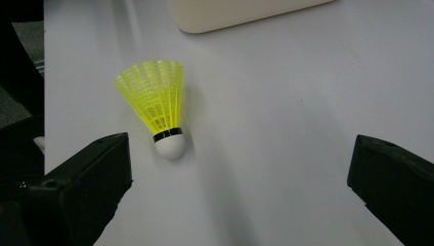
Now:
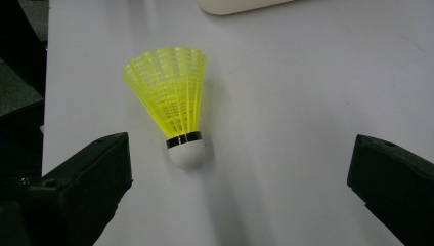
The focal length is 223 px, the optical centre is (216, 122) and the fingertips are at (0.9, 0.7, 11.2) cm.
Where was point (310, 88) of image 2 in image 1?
[271, 90]
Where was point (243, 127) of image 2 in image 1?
[217, 124]
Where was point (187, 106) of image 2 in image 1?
[169, 106]
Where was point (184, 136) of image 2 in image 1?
[167, 131]
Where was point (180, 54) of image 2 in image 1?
[162, 66]
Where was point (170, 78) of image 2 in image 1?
[154, 85]
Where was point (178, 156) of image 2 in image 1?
[163, 148]
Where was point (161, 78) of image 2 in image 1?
[147, 85]
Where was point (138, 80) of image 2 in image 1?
[128, 87]
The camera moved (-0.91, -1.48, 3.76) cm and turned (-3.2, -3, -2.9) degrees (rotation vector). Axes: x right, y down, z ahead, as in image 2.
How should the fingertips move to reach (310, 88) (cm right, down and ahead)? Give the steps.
In image 1: (271, 90)
Lens distortion: small
With the camera's turn undone = (271, 90) rotated by (3.2, 3, 2.9) degrees = (286, 80)
Parallax in x = 286 - 310 = -24 px
Pixels from centre = 286 - 216 = 70 px
Depth = (focal length × move right - pixels from centre × move ahead) / parallax = (223 × (-0.91) - 70 × 3.76) / (-24) = (-202.93 - 263.2) / (-24) = -466.13 / (-24) = 19.4 cm
Right of the camera = (x - centre x) × depth / focal length = (310 - 216) × 19.4 / 223 = 8.2 cm
Down from the camera = (y - centre y) × depth / focal length = (88 - 122) × 19.4 / 223 = -3.0 cm
From the fingertips = (right, down, depth) - fingertips = (8.2, -3.0, 19.4) - (0.9, 0.7, 11.2) = (7.3, -3.7, 8.2) cm
Would the fingertips close on that exact spot? no
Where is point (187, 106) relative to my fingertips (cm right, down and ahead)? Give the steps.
In image 1: (169, 106)
Lens distortion: small
With the camera's turn undone = (169, 106) rotated by (3.2, 3, 2.9) degrees = (182, 92)
Parallax in y = 92 - 106 = -14 px
Pixels from centre = 92 - 122 = -30 px
Depth = (focal length × move down - pixels from centre × move ahead) / parallax = (223 × (-1.48) - (-30) × 3.76) / (-14) = (-330.04 - (-112.8)) / (-14) = -217.24 / (-14) = 15.5 cm
Right of the camera = (x - centre x) × depth / focal length = (187 - 216) × 15.5 / 223 = -2.0 cm
Down from the camera = (y - centre y) × depth / focal length = (106 - 122) × 15.5 / 223 = -1.1 cm
From the fingertips = (right, down, depth) - fingertips = (-2.0, -1.1, 15.5) - (0.9, 0.7, 11.2) = (-2.9, -1.8, 4.3) cm
Would the fingertips close on that exact spot? no
